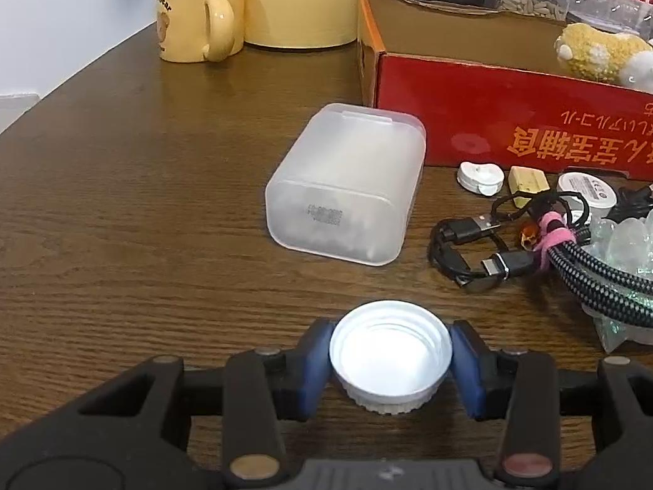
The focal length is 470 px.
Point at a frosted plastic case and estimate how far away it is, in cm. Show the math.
Pixel: (338, 197)
Edge pixels: (278, 167), (414, 195)
Size in the image = √((414 − 278)² + (195 − 167)²) = 139 px
Physical size ≈ 6.2 cm
Depth = focal length × physical size ÷ size in the image = 470 × 6.2 ÷ 139 = 21.0 cm
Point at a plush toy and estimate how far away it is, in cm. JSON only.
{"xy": [620, 59], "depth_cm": 37.6}
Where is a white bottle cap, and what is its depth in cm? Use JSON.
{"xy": [390, 349], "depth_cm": 14.3}
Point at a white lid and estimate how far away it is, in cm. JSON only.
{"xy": [599, 194], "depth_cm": 27.2}
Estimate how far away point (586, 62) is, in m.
0.382
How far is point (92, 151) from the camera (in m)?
0.274
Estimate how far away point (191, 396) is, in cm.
9.3
